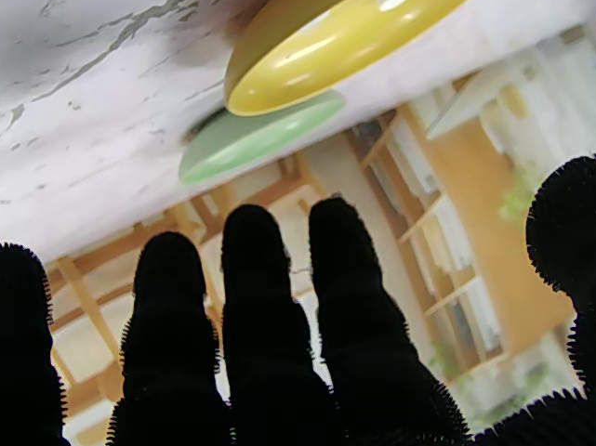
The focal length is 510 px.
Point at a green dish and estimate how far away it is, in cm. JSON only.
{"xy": [237, 139], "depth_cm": 23.2}
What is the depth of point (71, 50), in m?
0.12
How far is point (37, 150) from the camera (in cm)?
17.5
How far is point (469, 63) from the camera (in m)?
0.52
